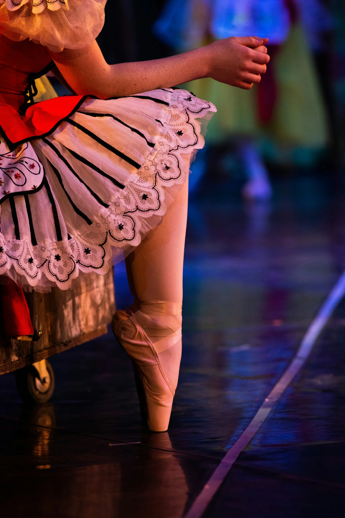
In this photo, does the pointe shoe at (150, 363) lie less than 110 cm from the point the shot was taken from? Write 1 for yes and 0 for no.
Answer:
0
